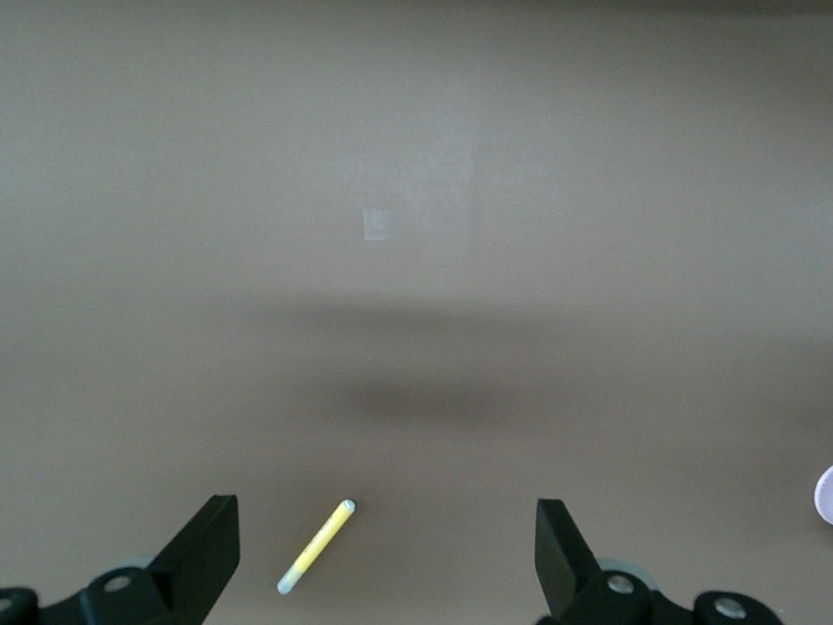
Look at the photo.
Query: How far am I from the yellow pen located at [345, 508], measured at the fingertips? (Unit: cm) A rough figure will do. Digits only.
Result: 41
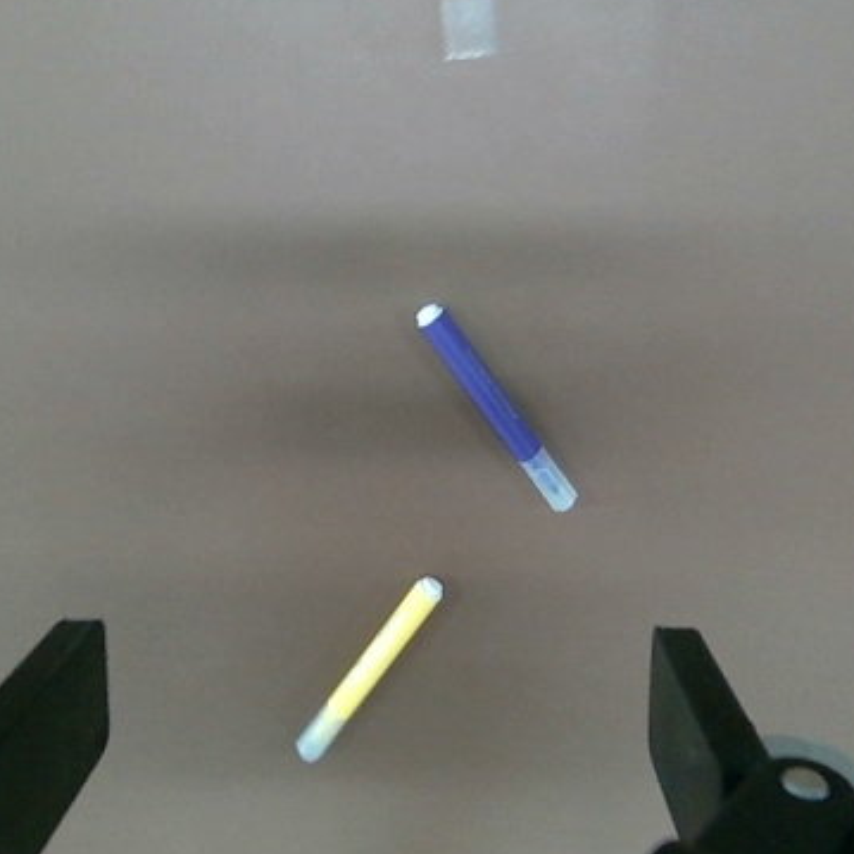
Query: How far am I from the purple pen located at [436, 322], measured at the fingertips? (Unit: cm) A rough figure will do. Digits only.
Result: 32
